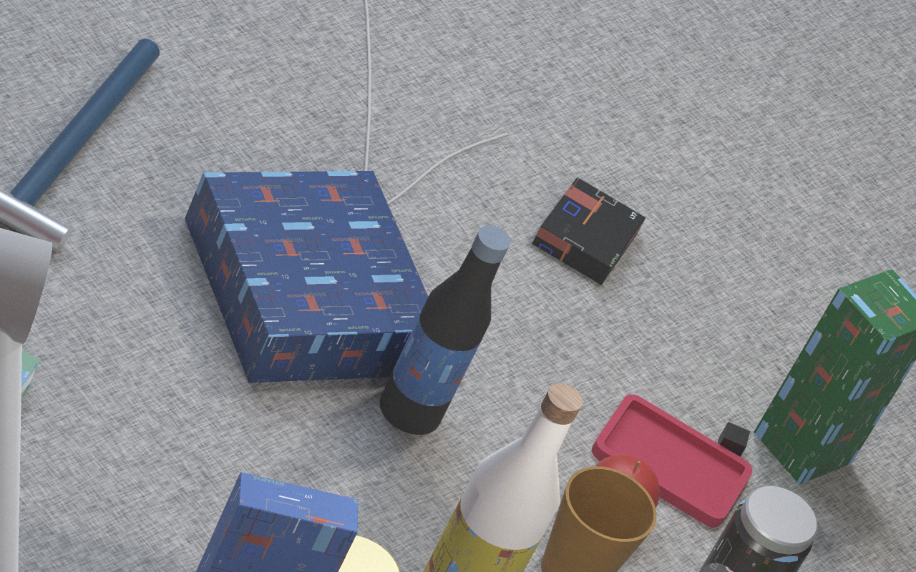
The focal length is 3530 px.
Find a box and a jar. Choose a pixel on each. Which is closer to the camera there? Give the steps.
Box: at (588, 230), depth ≈ 345.4 cm
Jar: at (766, 533), depth ≈ 308.0 cm
Compare the depths: 308.0 < 345.4
Answer: jar
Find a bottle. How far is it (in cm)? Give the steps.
Pixel: (444, 339)
Opposite edges: (420, 314), (479, 343)
Span in pixels = √((479 - 420)² + (343 - 314)²) = 66 px
Actual span ≈ 5.9 cm
Depth = focal length · actual span / span in pixels = 3530 · 5.9 / 66 = 315.6 cm
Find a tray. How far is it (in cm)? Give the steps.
Pixel: (676, 459)
Opposite edges: (608, 421), (735, 498)
Span in pixels = √((735 - 608)² + (498 - 421)²) = 149 px
Actual span ≈ 13.8 cm
Depth = focal length · actual span / span in pixels = 3530 · 13.8 / 149 = 326.9 cm
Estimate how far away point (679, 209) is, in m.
3.565
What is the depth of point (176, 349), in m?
3.190
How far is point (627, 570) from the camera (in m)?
3.189
